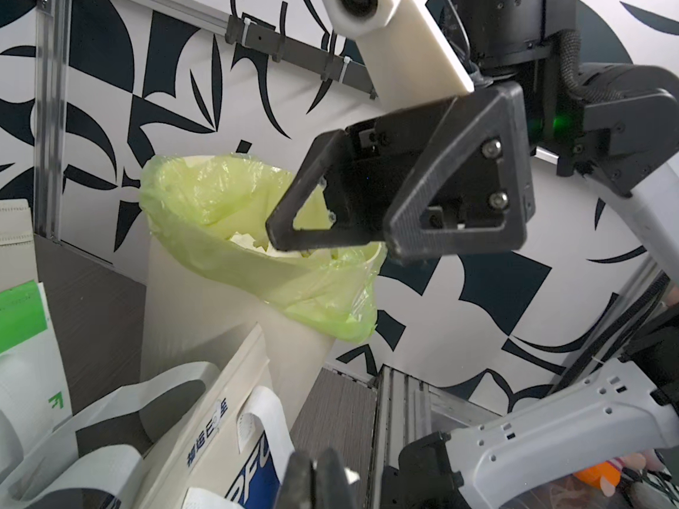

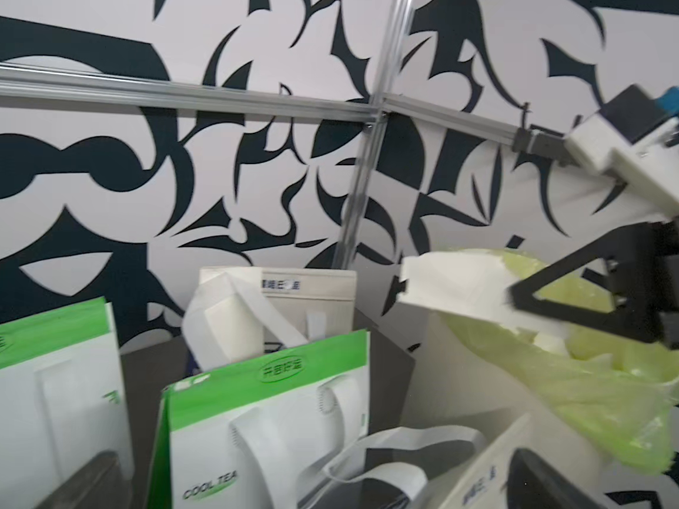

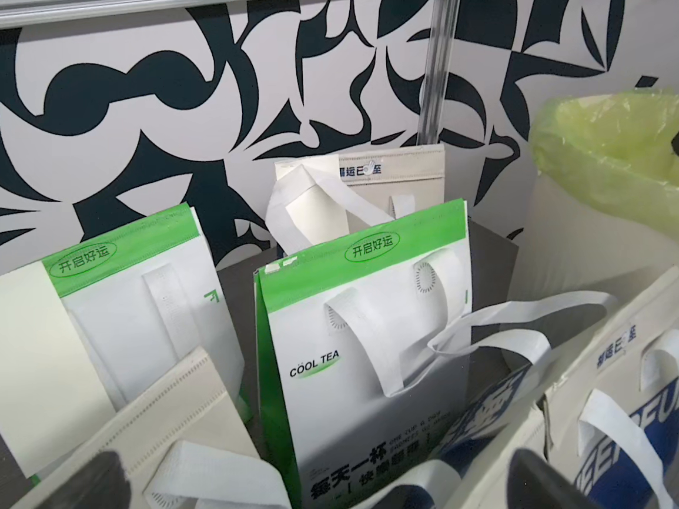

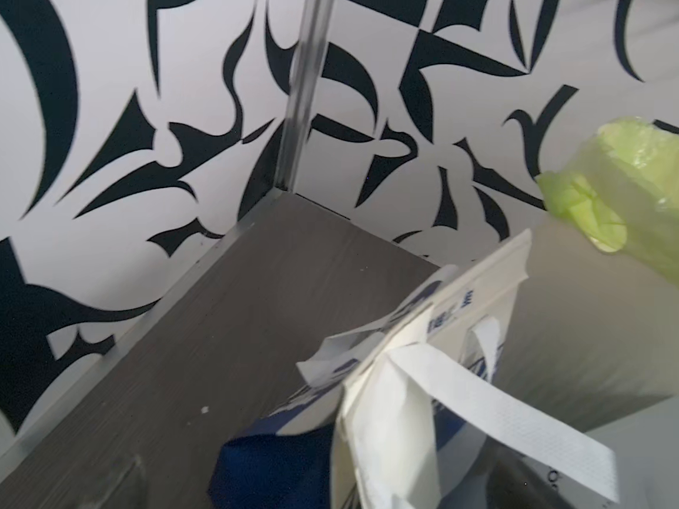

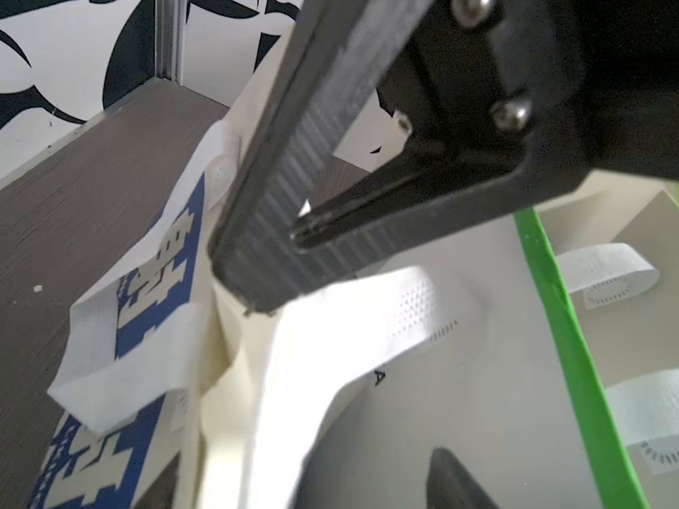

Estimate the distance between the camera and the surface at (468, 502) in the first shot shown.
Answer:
approximately 40.3 cm
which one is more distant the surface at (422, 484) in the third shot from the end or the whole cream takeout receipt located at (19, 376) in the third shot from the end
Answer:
the whole cream takeout receipt located at (19, 376) in the third shot from the end
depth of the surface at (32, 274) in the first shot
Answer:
approximately 33.4 cm
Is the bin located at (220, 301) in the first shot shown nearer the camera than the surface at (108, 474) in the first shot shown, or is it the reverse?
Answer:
the surface at (108, 474) in the first shot shown
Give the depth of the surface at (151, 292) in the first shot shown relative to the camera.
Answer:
approximately 41.3 cm
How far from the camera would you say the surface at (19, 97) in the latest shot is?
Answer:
approximately 40.3 cm
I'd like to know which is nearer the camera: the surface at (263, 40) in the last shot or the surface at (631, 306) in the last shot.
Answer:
the surface at (631, 306) in the last shot
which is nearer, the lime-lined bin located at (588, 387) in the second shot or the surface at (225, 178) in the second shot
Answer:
the lime-lined bin located at (588, 387) in the second shot
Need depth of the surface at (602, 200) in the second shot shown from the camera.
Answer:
approximately 64.1 cm
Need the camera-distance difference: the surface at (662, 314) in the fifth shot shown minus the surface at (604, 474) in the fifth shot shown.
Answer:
approximately 12.9 cm
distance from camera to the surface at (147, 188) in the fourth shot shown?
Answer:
approximately 39.8 cm
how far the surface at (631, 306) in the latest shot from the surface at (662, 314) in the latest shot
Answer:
approximately 1.7 cm
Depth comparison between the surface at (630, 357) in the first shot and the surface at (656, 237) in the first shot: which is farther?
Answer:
the surface at (630, 357) in the first shot
